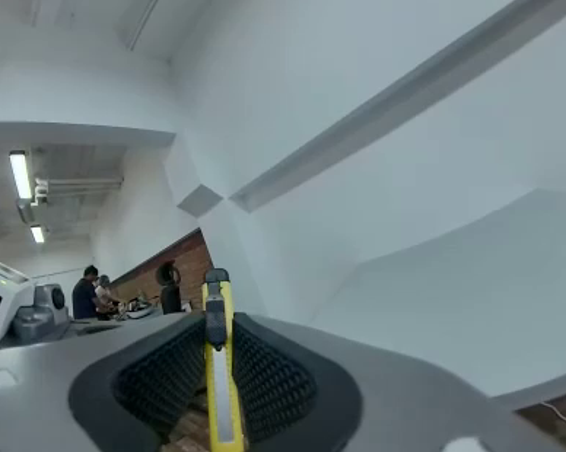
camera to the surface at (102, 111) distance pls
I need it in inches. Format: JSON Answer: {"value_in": 40.0}
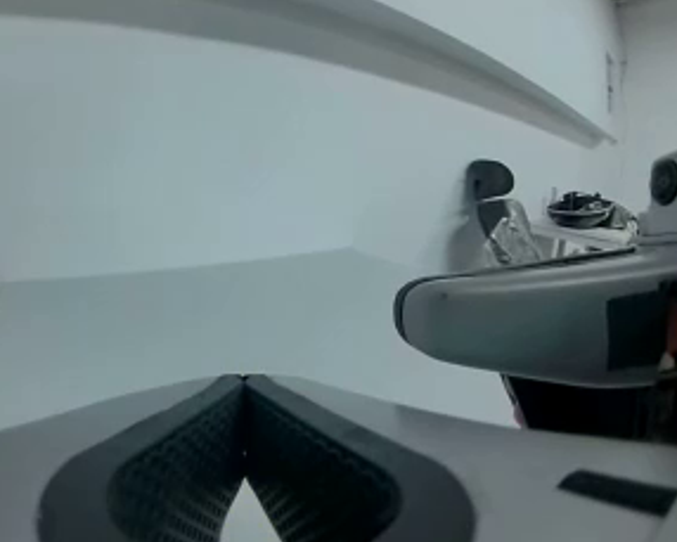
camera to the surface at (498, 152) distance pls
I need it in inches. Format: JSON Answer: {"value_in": 64.6}
